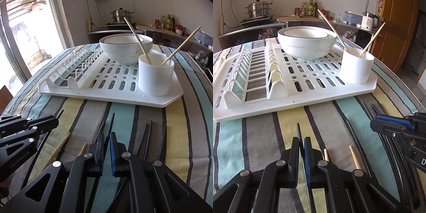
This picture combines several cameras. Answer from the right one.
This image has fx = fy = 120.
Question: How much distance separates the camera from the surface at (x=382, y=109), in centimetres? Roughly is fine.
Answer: 22

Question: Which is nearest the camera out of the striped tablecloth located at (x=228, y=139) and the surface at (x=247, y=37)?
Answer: striped tablecloth located at (x=228, y=139)

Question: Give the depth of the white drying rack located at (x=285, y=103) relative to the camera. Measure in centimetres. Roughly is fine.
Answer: 17

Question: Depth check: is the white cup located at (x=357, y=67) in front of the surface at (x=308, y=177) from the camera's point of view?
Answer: No

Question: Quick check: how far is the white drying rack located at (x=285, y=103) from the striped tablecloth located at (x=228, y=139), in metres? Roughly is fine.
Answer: 0.11

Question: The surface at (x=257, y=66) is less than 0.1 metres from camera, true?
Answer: No

